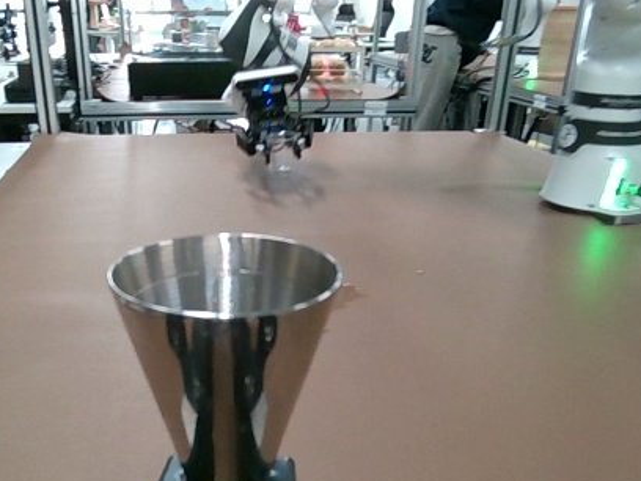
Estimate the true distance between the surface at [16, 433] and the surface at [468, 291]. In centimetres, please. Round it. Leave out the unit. 51
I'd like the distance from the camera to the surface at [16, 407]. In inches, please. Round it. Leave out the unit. 18
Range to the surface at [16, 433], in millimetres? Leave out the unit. 441
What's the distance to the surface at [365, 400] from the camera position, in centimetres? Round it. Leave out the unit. 52
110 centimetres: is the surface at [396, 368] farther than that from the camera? no
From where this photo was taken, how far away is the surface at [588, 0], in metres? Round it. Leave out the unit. 0.98
